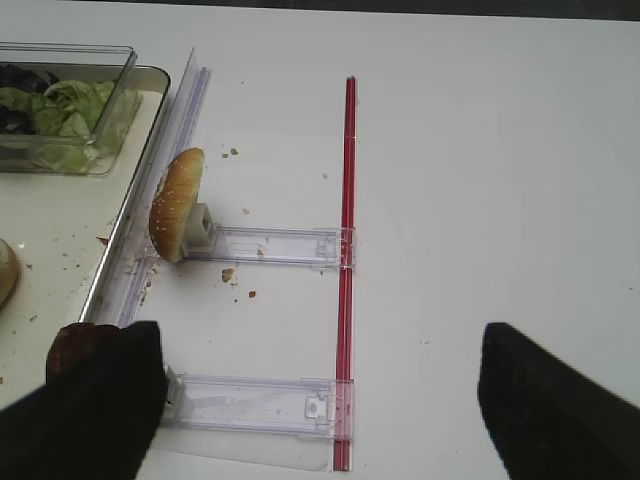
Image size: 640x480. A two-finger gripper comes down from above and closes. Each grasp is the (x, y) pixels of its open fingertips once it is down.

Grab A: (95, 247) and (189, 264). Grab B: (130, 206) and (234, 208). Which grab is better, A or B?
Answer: B

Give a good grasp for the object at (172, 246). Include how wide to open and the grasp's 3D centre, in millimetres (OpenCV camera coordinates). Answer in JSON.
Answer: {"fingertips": [[147, 201], [217, 211]], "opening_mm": 53, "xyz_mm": [-104, -14, 363]}

